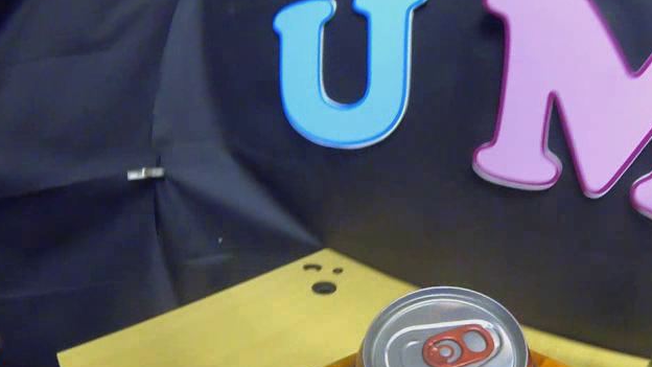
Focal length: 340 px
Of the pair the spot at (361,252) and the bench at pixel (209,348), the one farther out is the spot at (361,252).
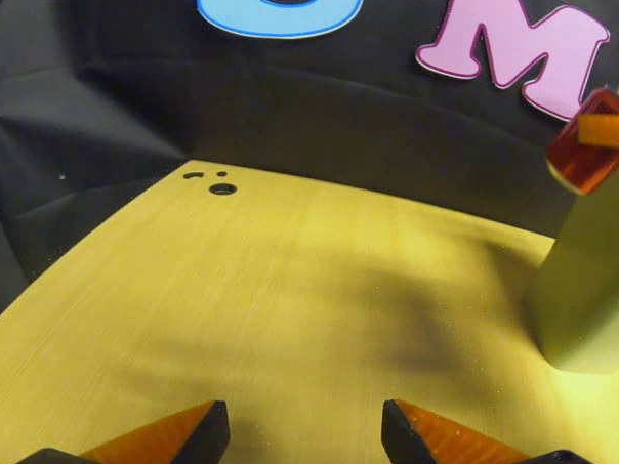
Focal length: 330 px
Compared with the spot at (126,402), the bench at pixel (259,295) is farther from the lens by 6.3 inches.
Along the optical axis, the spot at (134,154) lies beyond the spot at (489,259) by 3.4 inches.
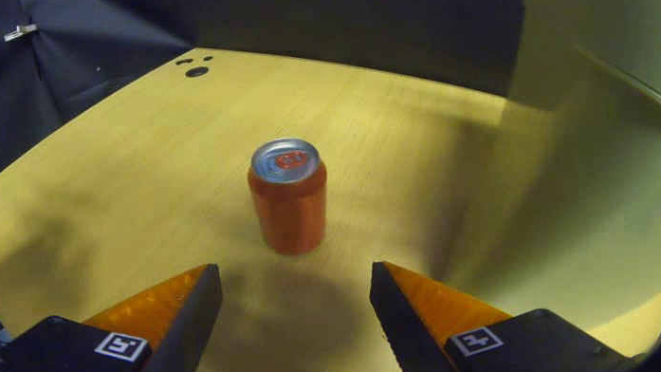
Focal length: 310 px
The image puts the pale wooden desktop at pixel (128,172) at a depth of 14.1 inches.
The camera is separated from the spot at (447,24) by 15.7 inches.
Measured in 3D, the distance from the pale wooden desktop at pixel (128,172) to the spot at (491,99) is 24.4 inches.
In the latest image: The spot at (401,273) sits 5.5 inches from the camera.
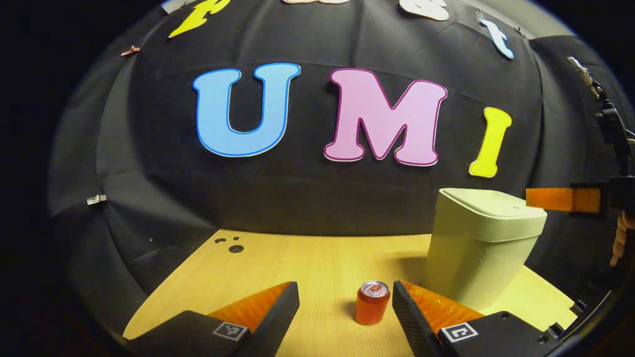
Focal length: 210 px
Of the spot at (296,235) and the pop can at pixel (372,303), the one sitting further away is the spot at (296,235).
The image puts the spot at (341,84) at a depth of 20.0 inches.
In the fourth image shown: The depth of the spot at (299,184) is 24.2 inches.
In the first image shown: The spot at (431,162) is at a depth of 18.3 inches.
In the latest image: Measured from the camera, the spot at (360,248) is 24.0 inches away.
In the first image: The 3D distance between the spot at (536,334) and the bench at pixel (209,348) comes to 22.7 inches.
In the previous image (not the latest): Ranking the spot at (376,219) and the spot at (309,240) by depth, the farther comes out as the spot at (376,219).
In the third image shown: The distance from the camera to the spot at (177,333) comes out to 3.4 inches.
